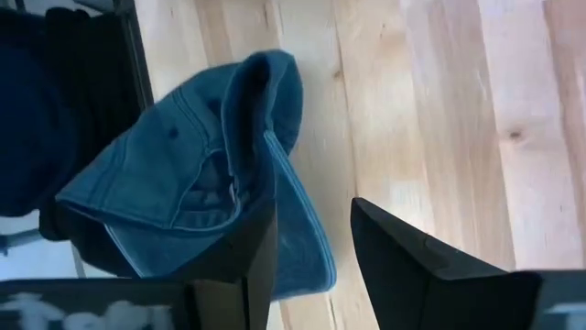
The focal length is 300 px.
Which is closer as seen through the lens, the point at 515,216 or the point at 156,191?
the point at 515,216

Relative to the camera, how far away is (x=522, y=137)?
7.23 inches

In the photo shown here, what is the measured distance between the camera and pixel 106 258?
284 mm

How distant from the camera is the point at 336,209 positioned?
24.0 centimetres

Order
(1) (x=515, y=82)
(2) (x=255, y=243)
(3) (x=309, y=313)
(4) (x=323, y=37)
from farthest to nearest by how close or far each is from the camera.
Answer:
(3) (x=309, y=313)
(4) (x=323, y=37)
(1) (x=515, y=82)
(2) (x=255, y=243)

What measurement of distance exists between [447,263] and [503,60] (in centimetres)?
17.6

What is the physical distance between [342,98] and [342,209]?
8.7 cm

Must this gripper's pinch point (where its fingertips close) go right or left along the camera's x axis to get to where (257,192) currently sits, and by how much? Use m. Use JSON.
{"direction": "left", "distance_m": 0.035}

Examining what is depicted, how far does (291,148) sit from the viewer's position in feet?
0.787

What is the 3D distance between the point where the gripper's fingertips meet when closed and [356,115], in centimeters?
13.1

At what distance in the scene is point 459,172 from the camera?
7.92 inches

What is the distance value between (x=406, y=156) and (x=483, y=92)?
0.062 m

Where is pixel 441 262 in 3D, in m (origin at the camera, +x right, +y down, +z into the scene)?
(0.032, 0.021, 0.062)

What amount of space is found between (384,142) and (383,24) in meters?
0.082

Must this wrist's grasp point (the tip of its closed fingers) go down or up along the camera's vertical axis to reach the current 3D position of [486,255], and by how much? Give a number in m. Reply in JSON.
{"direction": "down", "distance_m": 0.045}

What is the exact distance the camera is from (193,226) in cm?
25.5

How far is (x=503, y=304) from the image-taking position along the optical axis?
41mm

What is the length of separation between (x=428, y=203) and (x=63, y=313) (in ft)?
0.714

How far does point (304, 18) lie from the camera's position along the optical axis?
8.88 inches

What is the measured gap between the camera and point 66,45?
323 mm

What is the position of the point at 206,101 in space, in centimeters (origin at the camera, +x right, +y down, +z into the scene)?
(-6.6, -4.9, 23.3)

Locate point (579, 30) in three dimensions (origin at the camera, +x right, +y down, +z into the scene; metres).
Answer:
(0.162, -0.075, 0.166)

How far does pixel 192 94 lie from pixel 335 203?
14.3 centimetres

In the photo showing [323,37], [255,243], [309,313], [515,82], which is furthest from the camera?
[309,313]

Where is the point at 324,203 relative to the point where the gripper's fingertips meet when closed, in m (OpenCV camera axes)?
(0.017, 0.013, 0.134)

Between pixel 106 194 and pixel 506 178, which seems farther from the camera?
pixel 106 194

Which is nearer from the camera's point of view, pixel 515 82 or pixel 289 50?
pixel 515 82
